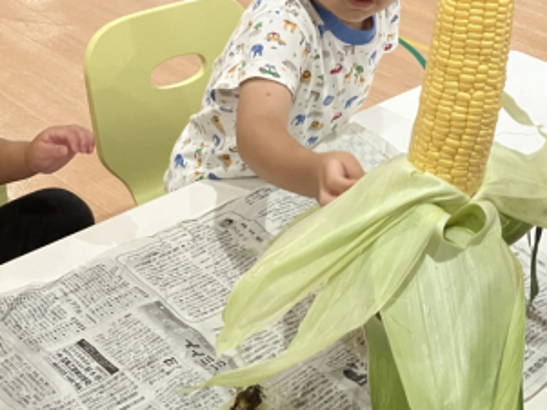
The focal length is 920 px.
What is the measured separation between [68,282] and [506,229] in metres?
0.46

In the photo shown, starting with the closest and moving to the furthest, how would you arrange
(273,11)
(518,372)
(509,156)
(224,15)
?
(518,372) → (509,156) → (273,11) → (224,15)

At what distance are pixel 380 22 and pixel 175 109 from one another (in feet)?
1.30

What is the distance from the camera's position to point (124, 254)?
104 cm

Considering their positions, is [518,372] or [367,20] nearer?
[518,372]

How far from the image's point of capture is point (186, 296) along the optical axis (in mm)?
996

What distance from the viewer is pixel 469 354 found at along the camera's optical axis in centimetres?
71

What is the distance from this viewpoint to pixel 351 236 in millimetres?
764

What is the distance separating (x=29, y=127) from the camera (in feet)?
8.03

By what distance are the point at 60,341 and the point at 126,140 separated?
0.67 m

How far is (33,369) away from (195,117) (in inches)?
24.5

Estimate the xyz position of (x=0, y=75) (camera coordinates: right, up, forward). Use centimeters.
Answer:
(-79, 38, 270)

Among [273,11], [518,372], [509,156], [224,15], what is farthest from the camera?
[224,15]

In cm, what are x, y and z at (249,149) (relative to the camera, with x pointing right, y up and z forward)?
(-3, 7, 114)

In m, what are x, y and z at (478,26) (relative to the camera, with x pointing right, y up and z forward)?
(0.17, 0.15, 0.76)

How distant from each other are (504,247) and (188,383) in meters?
0.33

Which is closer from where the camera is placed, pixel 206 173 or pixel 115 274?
pixel 115 274

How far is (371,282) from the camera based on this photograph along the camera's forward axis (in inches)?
29.1

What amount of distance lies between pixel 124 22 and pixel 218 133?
0.25 m

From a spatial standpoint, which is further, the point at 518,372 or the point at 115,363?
the point at 115,363

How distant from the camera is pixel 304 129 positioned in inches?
56.0

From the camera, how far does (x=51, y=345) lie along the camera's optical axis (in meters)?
0.92

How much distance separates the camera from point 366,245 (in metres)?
0.76
